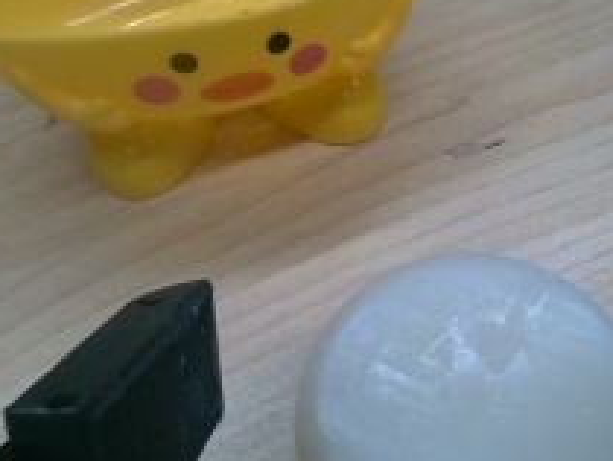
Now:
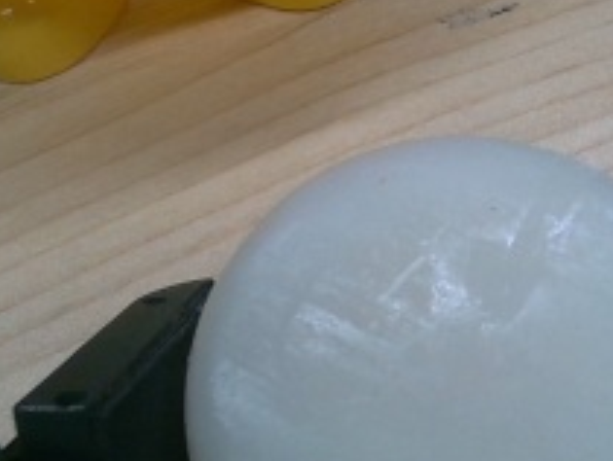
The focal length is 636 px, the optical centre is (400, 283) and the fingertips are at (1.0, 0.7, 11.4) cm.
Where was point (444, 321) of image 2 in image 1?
[461, 373]
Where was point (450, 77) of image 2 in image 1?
[456, 195]
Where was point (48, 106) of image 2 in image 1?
[157, 217]
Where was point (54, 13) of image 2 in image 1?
[164, 149]
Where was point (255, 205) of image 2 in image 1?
[315, 292]
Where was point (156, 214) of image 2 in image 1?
[242, 299]
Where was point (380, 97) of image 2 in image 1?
[404, 211]
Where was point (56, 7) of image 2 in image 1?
[166, 144]
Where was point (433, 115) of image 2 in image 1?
[444, 224]
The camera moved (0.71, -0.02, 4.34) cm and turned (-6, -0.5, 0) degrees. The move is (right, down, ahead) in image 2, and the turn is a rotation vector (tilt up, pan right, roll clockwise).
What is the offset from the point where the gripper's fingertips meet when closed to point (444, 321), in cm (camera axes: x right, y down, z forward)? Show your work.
Match in image 1: (461, 373)
Lens distortion: small
Without the rotation = (461, 373) rotated by (6, 0.5, 0) degrees = (466, 306)
Shift in x = 466 − 444 = 22 px
Pixels from centre = 466 − 400 = 66 px
Depth = (focal length × move right − pixels from centre × move ahead) / shift = (636 × 0.71 − 66 × 4.34) / 22 = (451.56 − 286.44) / 22 = 165.12 / 22 = 7.5 cm
Right of the camera = (x − centre x) × depth / focal length = (444 − 400) × 7.5 / 636 = 0.5 cm
Down from the camera = (y − centre y) × depth / focal length = (321 − 283) × 7.5 / 636 = 0.4 cm
Offset = (right, down, depth) − fingertips = (0.5, 0.4, 7.5) − (1.0, 0.7, 11.4) = (-0.5, -0.3, -3.9) cm
Is that point where the fingertips would close? maybe
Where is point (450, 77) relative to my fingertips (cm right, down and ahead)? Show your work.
Match in image 1: (456, 195)
Lens distortion: small
Without the rotation = (456, 195) rotated by (6, 0.5, 0) degrees = (463, 126)
Shift in y = 126 − 77 = 49 px
Pixels from centre = 126 − 283 = -157 px
Depth = (focal length × move down − pixels from centre × move ahead) / shift = (636 × (-0.02) − (-157) × 4.34) / 49 = (-12.72 − (-681.38)) / 49 = 668.66 / 49 = 13.6 cm
Right of the camera = (x − centre x) × depth / focal length = (450 − 400) × 13.6 / 636 = 1.1 cm
Down from the camera = (y − centre y) × depth / focal length = (77 − 283) × 13.6 / 636 = -4.4 cm
Offset = (right, down, depth) − fingertips = (1.1, -4.4, 13.6) − (1.0, 0.7, 11.4) = (0.1, -5.1, 2.2) cm
Is that point where the fingertips would close? no
